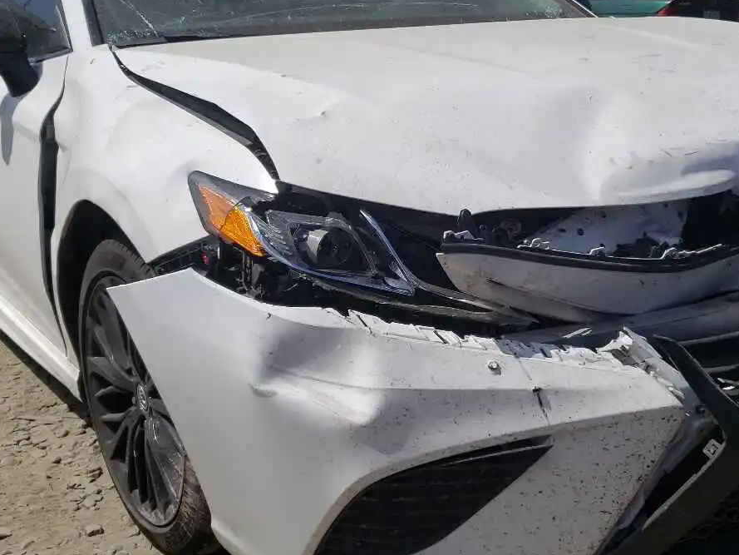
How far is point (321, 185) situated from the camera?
1.95 metres

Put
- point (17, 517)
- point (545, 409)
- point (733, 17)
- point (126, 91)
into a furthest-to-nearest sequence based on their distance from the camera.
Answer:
point (733, 17) > point (17, 517) > point (126, 91) > point (545, 409)

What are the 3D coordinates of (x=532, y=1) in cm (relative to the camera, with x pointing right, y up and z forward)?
(54, 91, 349)

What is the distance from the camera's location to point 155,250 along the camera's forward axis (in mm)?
2151

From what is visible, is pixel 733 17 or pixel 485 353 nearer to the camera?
pixel 485 353

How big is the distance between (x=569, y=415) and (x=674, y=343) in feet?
0.76

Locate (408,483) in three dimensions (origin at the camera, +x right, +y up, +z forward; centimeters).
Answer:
(7, -36, 187)

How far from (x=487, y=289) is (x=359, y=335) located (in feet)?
0.81

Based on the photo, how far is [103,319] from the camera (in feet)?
8.45

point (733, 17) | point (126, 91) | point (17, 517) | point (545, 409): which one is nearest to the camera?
point (545, 409)

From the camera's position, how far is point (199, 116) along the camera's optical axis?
222 centimetres

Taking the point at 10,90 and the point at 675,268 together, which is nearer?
the point at 675,268

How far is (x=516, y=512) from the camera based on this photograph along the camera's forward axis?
1.85 metres

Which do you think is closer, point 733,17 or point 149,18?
point 149,18

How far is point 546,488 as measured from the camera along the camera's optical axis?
1.83m

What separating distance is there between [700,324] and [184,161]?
1.04 meters

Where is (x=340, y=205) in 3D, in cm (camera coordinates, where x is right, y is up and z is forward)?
(-5, 13, 196)

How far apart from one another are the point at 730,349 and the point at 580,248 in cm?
33

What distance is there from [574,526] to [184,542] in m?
0.97

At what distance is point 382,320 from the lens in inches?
73.1

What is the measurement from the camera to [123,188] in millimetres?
2279

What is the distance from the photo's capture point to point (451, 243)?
186 centimetres

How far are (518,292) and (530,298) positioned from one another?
0.03 m
